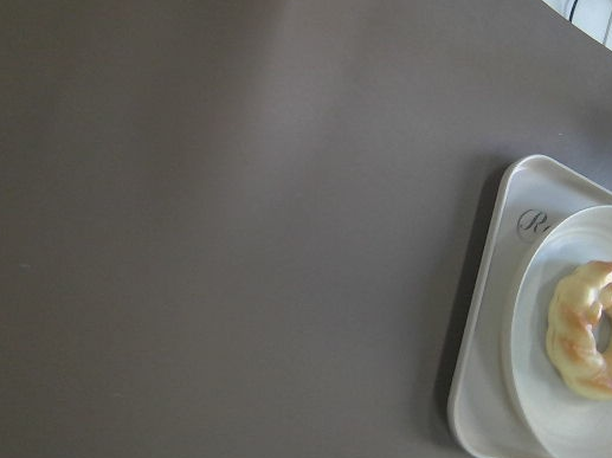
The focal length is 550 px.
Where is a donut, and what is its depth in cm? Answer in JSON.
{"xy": [601, 286], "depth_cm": 38.0}
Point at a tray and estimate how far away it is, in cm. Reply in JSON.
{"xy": [541, 192], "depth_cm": 39.6}
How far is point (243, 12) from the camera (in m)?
0.291
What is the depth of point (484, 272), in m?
0.358
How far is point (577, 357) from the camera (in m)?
0.372
